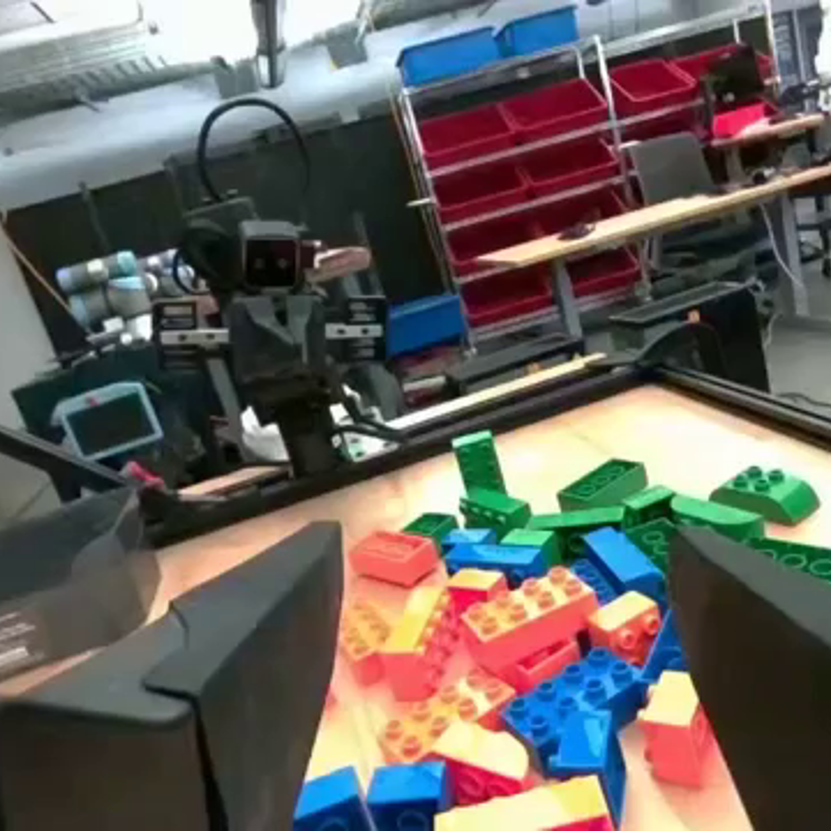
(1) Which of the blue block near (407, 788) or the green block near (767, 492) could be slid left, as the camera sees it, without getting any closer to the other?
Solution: the blue block
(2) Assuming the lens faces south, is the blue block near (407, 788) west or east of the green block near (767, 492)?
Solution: east
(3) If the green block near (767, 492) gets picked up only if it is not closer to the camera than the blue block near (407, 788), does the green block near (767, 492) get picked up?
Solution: yes
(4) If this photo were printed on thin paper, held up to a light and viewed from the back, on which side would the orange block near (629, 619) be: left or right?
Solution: left
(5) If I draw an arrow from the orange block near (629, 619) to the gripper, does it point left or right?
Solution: left
